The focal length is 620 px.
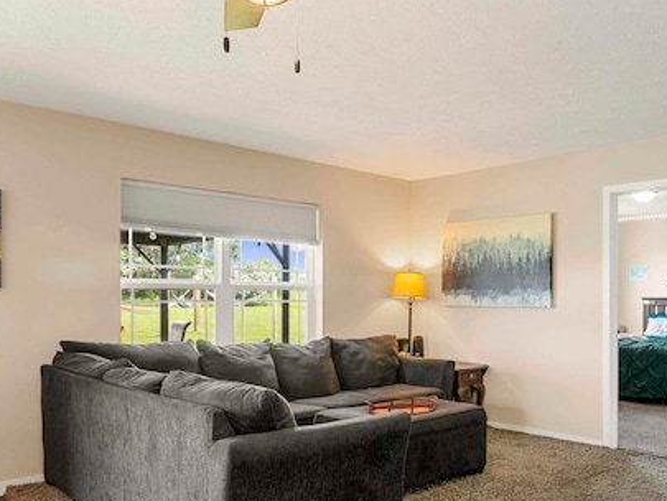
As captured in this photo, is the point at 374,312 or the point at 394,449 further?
the point at 374,312

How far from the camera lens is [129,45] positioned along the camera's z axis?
3.21m

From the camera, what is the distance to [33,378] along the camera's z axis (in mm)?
4181

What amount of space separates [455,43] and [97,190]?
2.72 m

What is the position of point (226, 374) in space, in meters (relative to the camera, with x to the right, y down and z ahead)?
(-0.74, 0.89, 4.42)

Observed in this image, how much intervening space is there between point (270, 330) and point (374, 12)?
11.0ft

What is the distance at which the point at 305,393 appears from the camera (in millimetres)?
4658

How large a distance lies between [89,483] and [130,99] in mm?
2274

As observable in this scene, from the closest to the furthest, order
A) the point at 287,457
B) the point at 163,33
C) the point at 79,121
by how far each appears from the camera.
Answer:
the point at 287,457
the point at 163,33
the point at 79,121

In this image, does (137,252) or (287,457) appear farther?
(137,252)

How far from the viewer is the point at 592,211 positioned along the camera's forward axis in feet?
16.0

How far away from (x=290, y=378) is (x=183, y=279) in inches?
46.4

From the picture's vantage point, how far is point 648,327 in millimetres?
7723

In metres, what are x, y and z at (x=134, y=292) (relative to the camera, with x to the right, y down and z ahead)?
(-1.46, 0.33, 4.79)

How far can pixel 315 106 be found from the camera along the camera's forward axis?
405 centimetres

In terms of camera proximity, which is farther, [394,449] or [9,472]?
[9,472]

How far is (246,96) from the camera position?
3.91 metres

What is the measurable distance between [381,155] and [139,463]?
3.31 m

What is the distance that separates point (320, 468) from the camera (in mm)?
2566

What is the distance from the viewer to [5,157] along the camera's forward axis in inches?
165

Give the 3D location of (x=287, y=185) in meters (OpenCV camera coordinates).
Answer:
(-0.38, -0.55, 5.50)

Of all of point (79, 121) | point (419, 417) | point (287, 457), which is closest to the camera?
point (287, 457)

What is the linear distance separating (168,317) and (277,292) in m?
1.00
